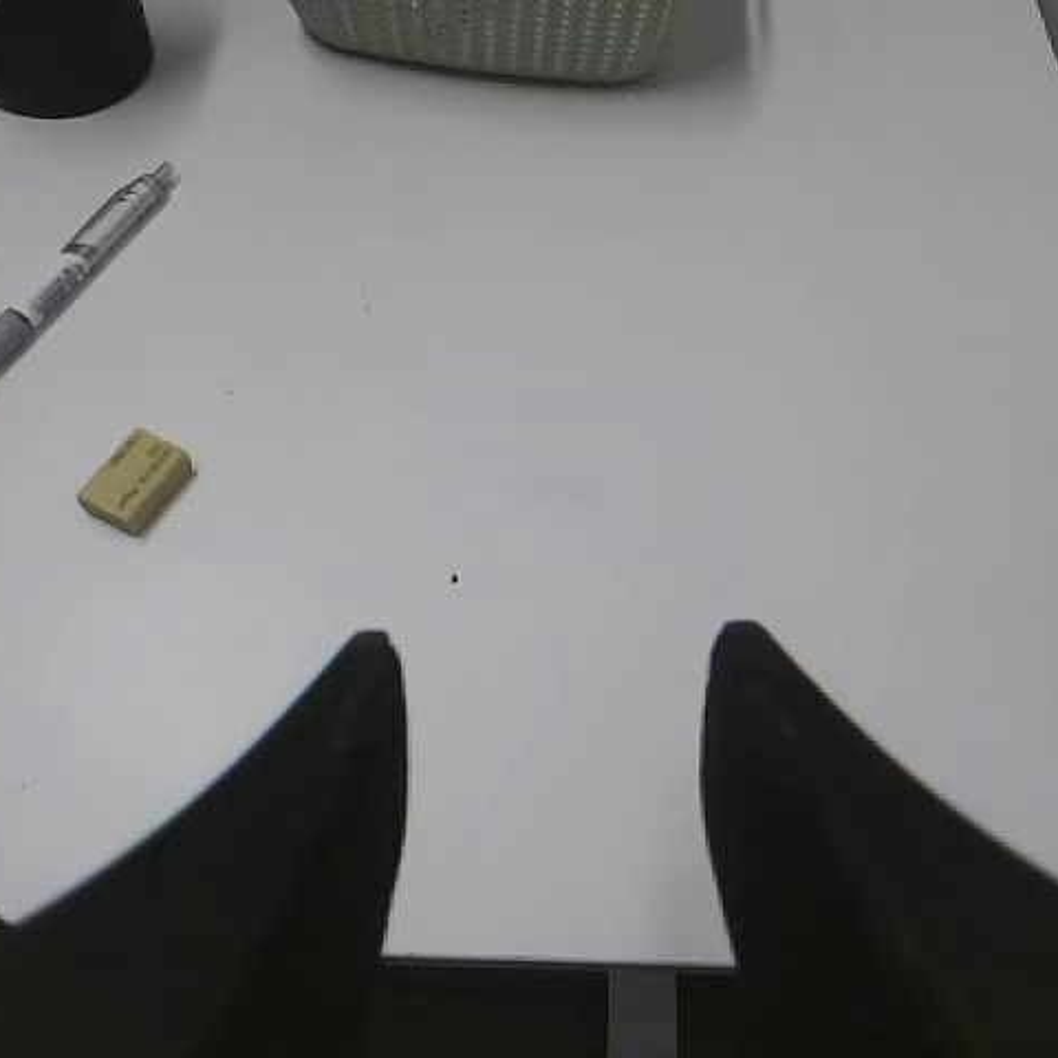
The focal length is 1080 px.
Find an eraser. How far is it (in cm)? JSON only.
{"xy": [135, 483], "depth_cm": 35.1}
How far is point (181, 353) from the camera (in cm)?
39.2
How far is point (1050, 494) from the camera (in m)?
0.396
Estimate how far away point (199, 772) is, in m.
0.317
